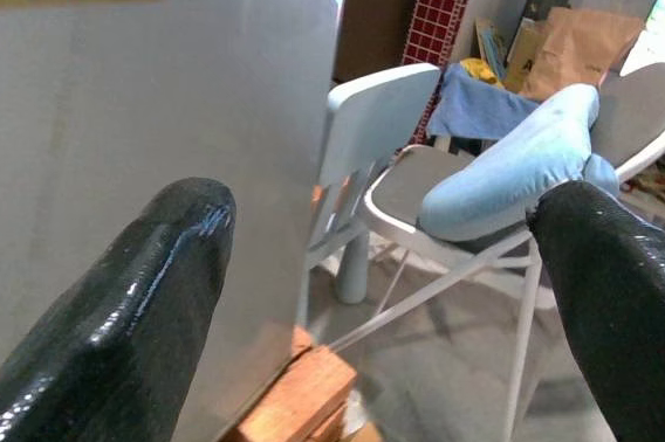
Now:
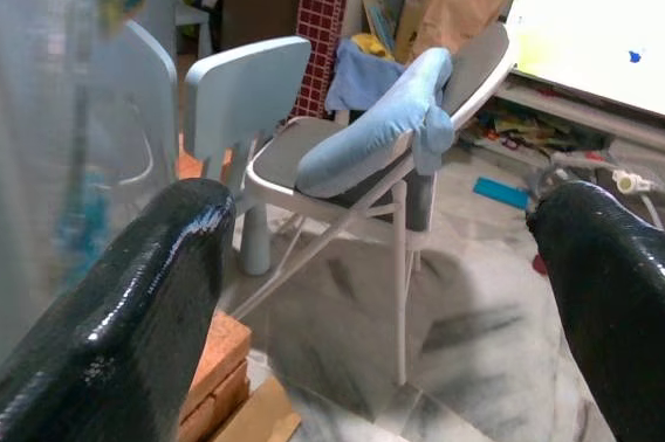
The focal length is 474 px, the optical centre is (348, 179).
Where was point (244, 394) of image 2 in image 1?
[337, 436]
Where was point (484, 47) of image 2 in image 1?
[645, 88]
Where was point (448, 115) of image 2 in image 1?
[613, 166]
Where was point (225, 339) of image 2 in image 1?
[329, 380]
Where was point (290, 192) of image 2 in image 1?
[412, 229]
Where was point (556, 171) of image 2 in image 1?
out of view
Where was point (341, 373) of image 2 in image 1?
[439, 427]
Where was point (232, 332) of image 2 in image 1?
[336, 373]
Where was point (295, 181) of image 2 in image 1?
[417, 218]
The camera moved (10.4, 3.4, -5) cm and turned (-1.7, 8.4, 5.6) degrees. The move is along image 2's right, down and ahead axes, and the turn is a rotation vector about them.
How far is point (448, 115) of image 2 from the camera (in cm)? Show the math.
Match in image 1: (613, 166)
Lens distortion: small
Corrected for the turn = (613, 166) rotated by (1.7, -8.4, -5.6) degrees = (526, 132)
Shift in x = 526 − 448 = 78 px
Pixels from centre = 526 − 348 = 178 px
Depth = (focal length × move right − pixels from centre × move ahead) / shift = (474 × 10.4 − 178 × (-5)) / 78 = (4929.6 − (-890)) / 78 = 5819.6 / 78 = 74.6 cm
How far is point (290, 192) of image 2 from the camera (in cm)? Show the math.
Match in image 1: (412, 229)
Lens distortion: small
Corrected for the turn = (412, 229) rotated by (1.7, -8.4, -5.6) degrees = (346, 211)
Shift in x = 346 − 290 = 56 px
Pixels from centre = 346 − 348 = -2 px
Depth = (focal length × move right − pixels from centre × move ahead) / shift = (474 × 10.4 − (-2) × (-5)) / 56 = (4929.6 − 10) / 56 = 4919.6 / 56 = 87.9 cm
